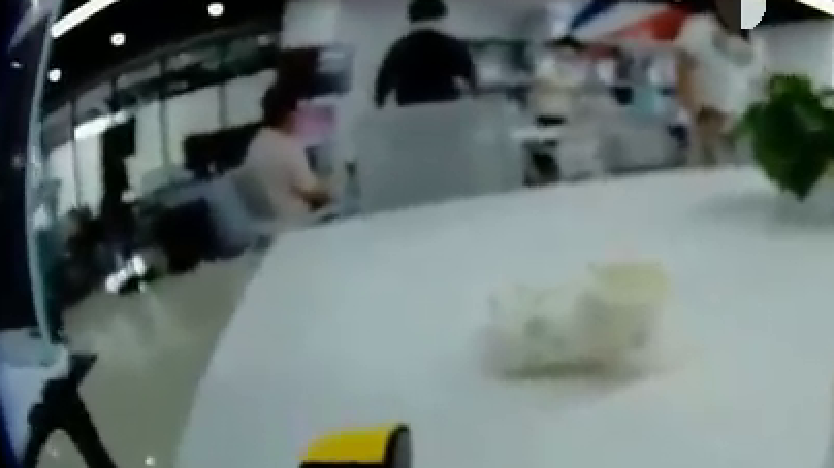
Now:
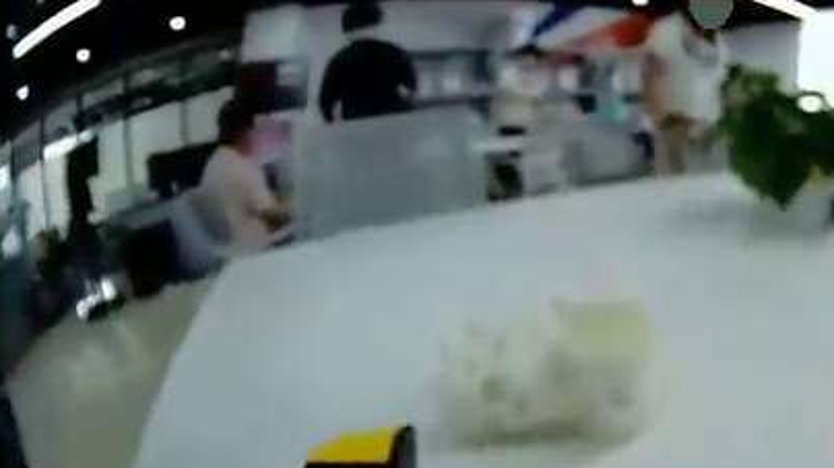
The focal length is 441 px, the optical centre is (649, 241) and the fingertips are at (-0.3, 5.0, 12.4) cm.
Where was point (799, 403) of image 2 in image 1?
[798, 361]
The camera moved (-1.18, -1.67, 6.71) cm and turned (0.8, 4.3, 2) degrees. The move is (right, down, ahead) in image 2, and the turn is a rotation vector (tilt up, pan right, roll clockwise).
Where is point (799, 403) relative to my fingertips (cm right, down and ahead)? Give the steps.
In image 1: (798, 361)
Lens distortion: too large to triangulate
Estimated depth ≈ 33.7 cm
Right of the camera ≈ 12.6 cm
Down from the camera ≈ 13.6 cm
Offset = (right, down, depth) − fingertips = (12.6, 13.6, 33.7) − (-0.3, 5.0, 12.4) = (12.9, 8.6, 21.3) cm
Would closing now pinch that exact spot? no
